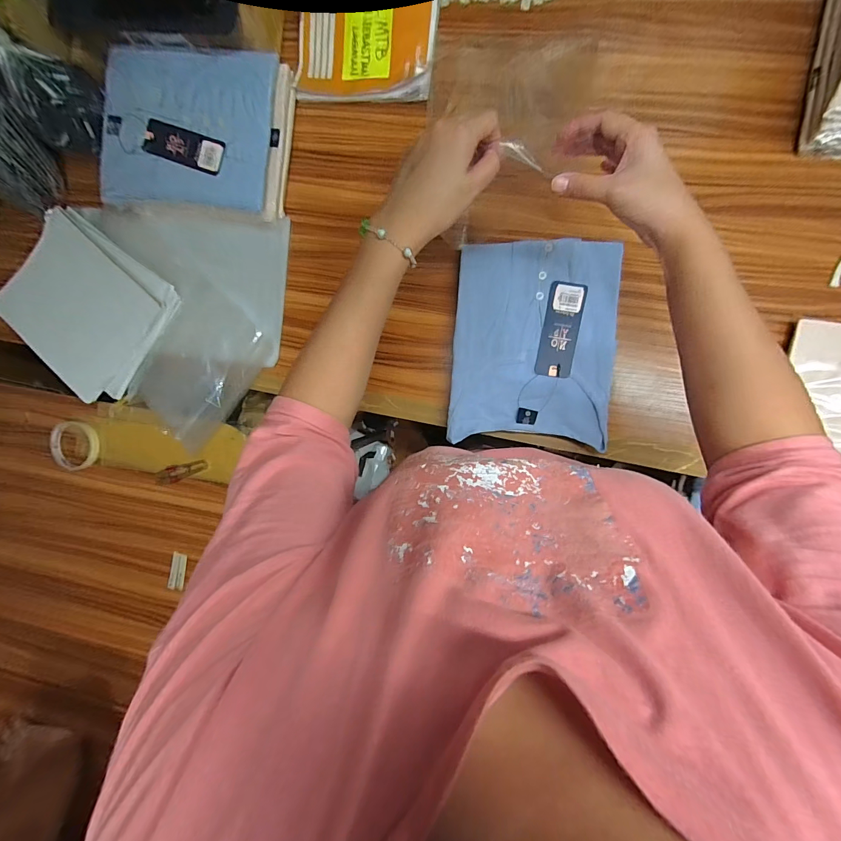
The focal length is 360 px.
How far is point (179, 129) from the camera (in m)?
0.495
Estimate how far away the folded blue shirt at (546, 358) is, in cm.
49.2
